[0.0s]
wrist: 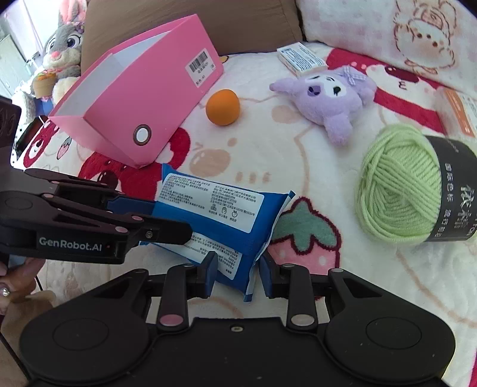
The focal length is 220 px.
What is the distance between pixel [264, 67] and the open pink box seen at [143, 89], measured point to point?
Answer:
174 millimetres
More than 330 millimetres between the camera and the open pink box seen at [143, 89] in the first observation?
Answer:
no
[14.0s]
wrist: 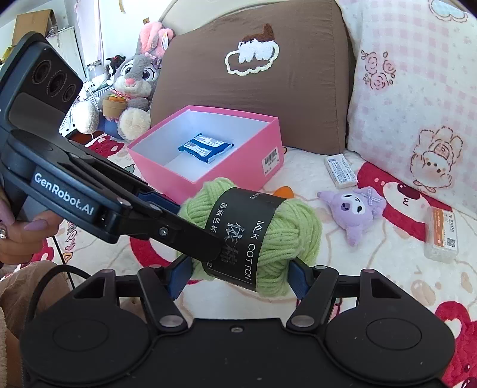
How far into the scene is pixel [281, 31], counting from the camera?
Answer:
328 millimetres
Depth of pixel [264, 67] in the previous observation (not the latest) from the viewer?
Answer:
273 millimetres
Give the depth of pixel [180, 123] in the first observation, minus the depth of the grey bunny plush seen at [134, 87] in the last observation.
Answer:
-359 millimetres
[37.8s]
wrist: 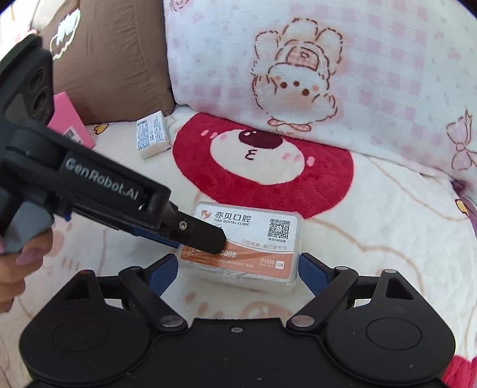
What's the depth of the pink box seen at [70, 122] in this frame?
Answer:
238 millimetres
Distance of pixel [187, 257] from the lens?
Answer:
130 millimetres
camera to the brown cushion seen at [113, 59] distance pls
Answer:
235 millimetres
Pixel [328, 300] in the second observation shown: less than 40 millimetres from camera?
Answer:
no
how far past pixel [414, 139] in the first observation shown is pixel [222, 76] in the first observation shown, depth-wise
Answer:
202 millimetres
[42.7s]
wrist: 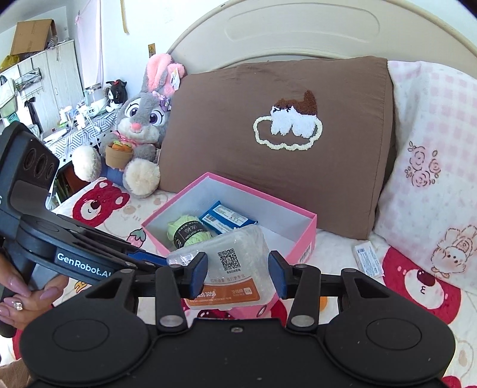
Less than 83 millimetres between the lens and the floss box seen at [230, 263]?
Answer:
no
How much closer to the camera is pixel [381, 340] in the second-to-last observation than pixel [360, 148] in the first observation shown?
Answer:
130 millimetres
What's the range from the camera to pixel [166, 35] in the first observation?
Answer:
189 millimetres
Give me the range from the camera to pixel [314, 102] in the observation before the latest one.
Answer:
203 millimetres
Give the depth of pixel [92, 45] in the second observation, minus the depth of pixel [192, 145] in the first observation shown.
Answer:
1026 millimetres
